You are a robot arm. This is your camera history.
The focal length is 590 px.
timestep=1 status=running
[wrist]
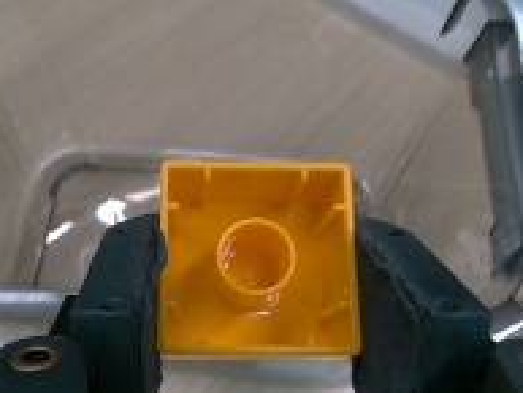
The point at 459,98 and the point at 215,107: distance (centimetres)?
roughly 12.8 cm

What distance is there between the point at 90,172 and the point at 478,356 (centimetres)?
roughly 29.1 cm

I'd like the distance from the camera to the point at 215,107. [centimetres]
roughly 32.5 cm

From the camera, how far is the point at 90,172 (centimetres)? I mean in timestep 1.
roughly 33.6 cm

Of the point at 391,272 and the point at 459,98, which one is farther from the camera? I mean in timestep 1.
the point at 459,98

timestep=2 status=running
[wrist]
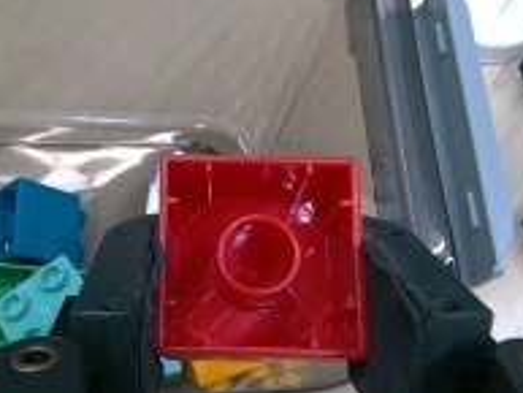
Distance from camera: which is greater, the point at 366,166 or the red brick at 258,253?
the point at 366,166

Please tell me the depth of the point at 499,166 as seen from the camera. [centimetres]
roughly 15.9 cm

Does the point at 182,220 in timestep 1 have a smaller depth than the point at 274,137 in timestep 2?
yes

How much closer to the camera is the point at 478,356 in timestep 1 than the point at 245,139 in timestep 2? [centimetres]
20.7 cm

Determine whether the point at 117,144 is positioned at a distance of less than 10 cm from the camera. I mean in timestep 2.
no

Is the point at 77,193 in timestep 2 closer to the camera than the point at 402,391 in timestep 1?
no

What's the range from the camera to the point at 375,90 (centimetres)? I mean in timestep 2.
roughly 16.4 cm

